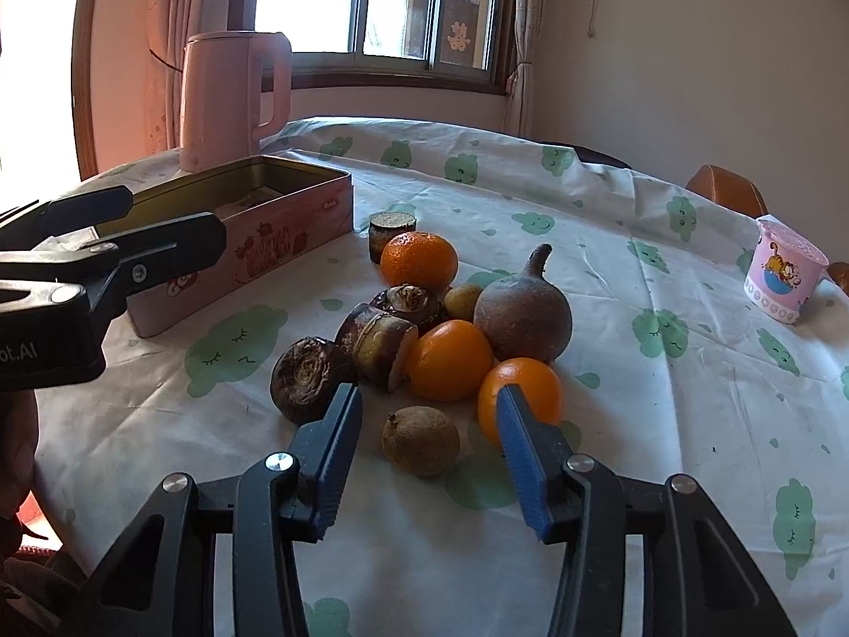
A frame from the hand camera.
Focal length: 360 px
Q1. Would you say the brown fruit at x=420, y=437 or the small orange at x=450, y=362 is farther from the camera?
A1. The small orange.

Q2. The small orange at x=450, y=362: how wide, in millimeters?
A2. 38 mm.

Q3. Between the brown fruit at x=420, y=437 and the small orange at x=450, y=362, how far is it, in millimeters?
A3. 39 mm.

